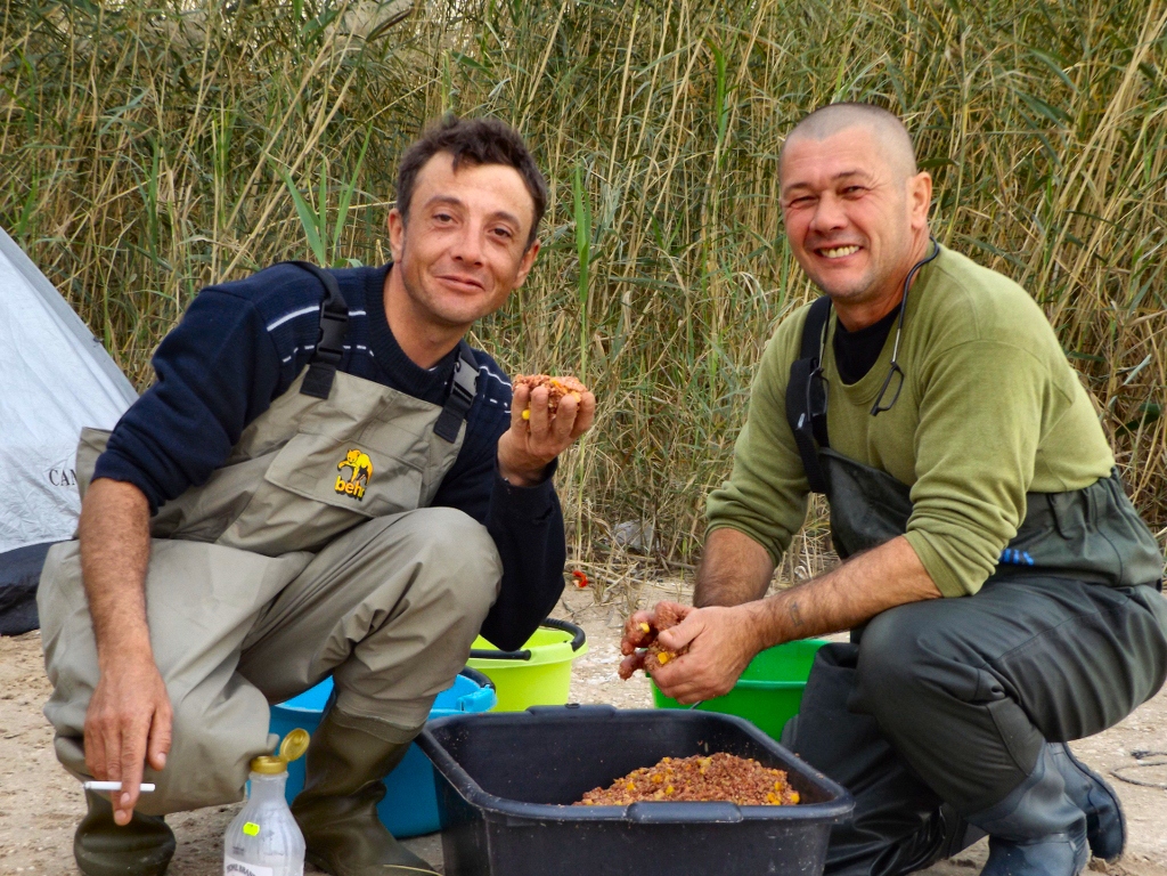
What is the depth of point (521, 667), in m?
2.947
